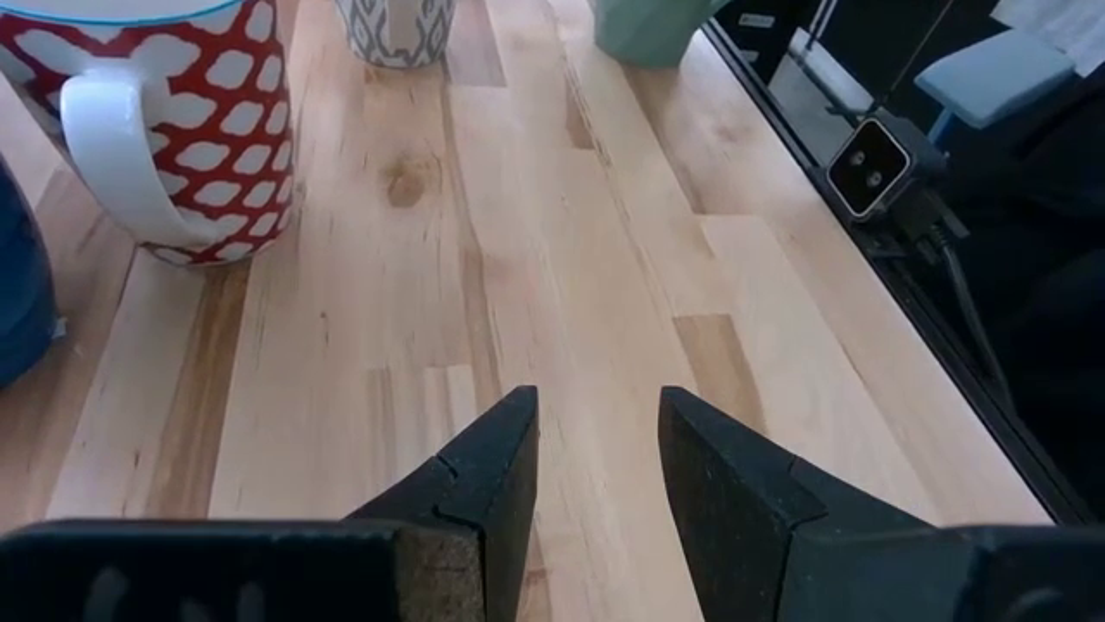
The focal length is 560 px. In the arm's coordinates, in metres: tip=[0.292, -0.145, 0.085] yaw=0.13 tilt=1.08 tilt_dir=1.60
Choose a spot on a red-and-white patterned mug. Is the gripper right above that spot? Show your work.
Red-and-white patterned mug: pixel (147, 80)
Spot straight below the gripper: (537, 569)
Error right in the picture ≈ -0.129 m
Error up in the picture ≈ 0.096 m
Picture right, in the arm's axes = (cos(yaw), sin(yaw)) = (cos(0.13), sin(0.13)) = (0.992, 0.130)
Picture up, in the arm's axes = (-sin(yaw), cos(yaw)) = (-0.130, 0.992)
Move = error right · picture right + error up · picture up = -0.129 · (0.992, 0.130) + 0.096 · (-0.130, 0.992) = (-0.140, 0.078) m
Goal = tip + move = (0.292, -0.145) + (-0.140, 0.078) = (0.152, -0.067) m
Distance to move = √((-0.140)² + 0.078²) = 0.160 m
Lined up (within 0.02 m)? 0.160 ≥ 0.02, so no
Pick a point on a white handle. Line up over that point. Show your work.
White handle: pixel (101, 95)
Spot straight below the gripper: (537, 569)
Error right in the picture ≈ -0.133 m
Error up in the picture ≈ 0.082 m
Picture right, in the arm's axes = (cos(yaw), sin(yaw)) = (cos(0.13), sin(0.13)) = (0.992, 0.130)
Picture up, in the arm's axes = (-sin(yaw), cos(yaw)) = (-0.130, 0.992)
Move = error right · picture right + error up · picture up = -0.133 · (0.992, 0.130) + 0.082 · (-0.130, 0.992) = (-0.143, 0.064) m
Goal = tip + move = (0.292, -0.145) + (-0.143, 0.064) = (0.149, -0.081) m
Distance to move = √((-0.143)² + 0.064²) = 0.157 m
Lined up before moving (within 0.02 m)? 0.157 ≥ 0.02, so no
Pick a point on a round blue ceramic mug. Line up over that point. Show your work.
Round blue ceramic mug: pixel (28, 311)
Spot straight below the gripper: (537, 569)
Error right in the picture ≈ -0.176 m
Error up in the picture ≈ 0.065 m
Picture right, in the arm's axes = (cos(yaw), sin(yaw)) = (cos(0.13), sin(0.13)) = (0.992, 0.130)
Picture up, in the arm's axes = (-sin(yaw), cos(yaw)) = (-0.130, 0.992)
Move = error right · picture right + error up · picture up = -0.176 · (0.992, 0.130) + 0.065 · (-0.130, 0.992) = (-0.183, 0.042) m
Goal = tip + move = (0.292, -0.145) + (-0.183, 0.042) = (0.109, -0.103) m
Distance to move = √((-0.183)² + 0.042²) = 0.188 m
Lined up before moving (within 0.02 m)? 0.188 ≥ 0.02, so no
